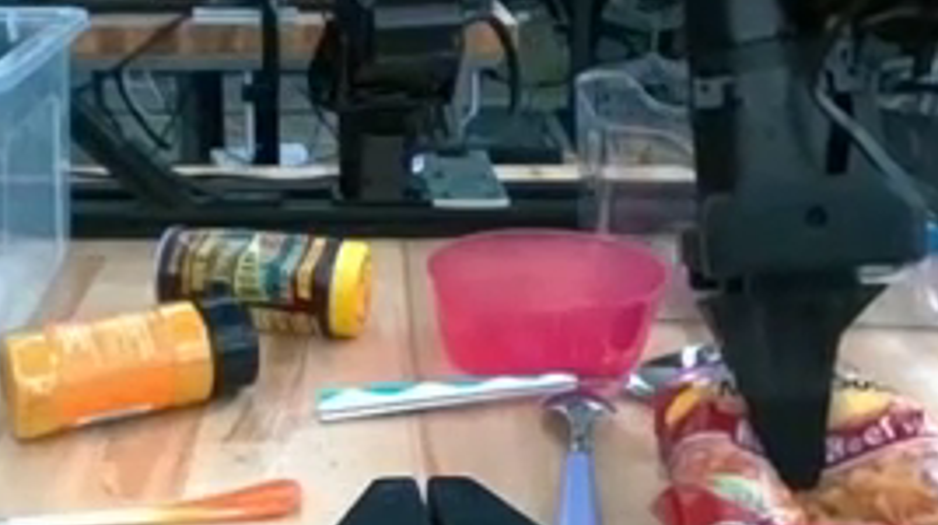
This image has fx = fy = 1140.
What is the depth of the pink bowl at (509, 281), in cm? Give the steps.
Actual size ≈ 10.4 cm
Edge pixels: (439, 304), (656, 304)
Size in the image = 656 − 439 = 217 px
Distance = focal length × actual size / size in the image = 1140 × 10.4 / 217 = 54.6 cm
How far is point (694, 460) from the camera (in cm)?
40.7
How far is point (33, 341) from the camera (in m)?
0.485
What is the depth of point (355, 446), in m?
0.492
